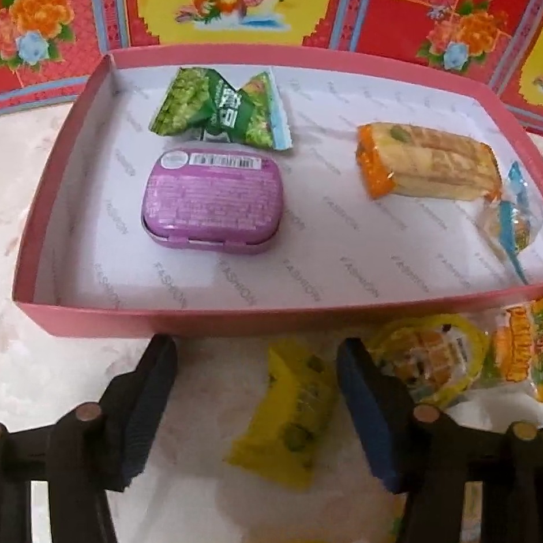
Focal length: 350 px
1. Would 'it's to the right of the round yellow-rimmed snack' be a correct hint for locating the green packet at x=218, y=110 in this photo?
No.
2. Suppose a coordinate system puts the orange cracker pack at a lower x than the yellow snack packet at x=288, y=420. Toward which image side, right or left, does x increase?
Left.
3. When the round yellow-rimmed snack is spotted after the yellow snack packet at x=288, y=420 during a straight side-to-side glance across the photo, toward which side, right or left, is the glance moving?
Right.
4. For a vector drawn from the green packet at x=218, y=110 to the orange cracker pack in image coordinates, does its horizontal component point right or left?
Right.
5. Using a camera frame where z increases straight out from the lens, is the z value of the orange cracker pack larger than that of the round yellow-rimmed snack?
Yes.
